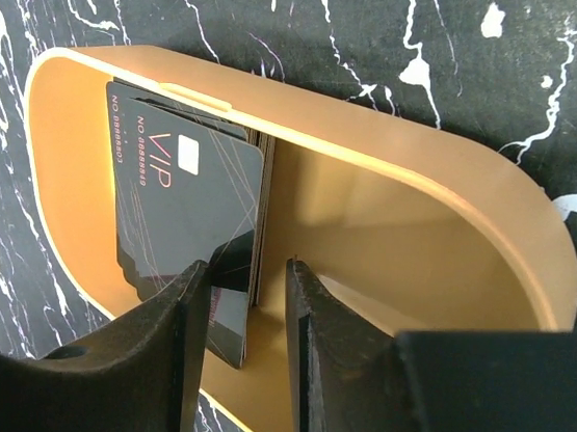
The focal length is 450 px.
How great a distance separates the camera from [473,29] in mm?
108

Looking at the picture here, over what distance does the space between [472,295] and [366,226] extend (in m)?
0.036

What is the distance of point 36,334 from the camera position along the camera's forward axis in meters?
0.385

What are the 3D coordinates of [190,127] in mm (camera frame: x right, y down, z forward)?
(-30, -28, 139)

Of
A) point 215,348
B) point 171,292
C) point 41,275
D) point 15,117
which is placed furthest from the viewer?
point 41,275

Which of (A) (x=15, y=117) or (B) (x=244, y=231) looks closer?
(B) (x=244, y=231)

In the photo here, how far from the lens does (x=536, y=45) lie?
10.2 cm

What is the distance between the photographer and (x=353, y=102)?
0.133m

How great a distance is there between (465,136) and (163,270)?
116mm

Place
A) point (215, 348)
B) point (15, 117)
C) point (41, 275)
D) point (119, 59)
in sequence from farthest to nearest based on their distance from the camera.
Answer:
point (41, 275) → point (15, 117) → point (215, 348) → point (119, 59)

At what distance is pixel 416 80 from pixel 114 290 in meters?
0.143

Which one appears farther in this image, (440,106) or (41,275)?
(41,275)

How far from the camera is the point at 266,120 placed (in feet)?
0.333

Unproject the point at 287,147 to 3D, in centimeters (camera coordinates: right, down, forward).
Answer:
(-0.1, -2.3, 15.0)

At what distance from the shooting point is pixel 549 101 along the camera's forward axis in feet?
0.341

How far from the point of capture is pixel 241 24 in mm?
148

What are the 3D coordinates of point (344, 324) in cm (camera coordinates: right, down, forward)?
(1.1, 2.1, 8.9)

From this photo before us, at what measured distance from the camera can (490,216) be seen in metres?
0.083

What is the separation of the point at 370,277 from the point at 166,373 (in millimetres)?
82

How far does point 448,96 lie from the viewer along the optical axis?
117mm

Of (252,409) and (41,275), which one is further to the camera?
(41,275)

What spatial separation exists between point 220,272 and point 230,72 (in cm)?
6.5

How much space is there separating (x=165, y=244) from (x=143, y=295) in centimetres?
3.3
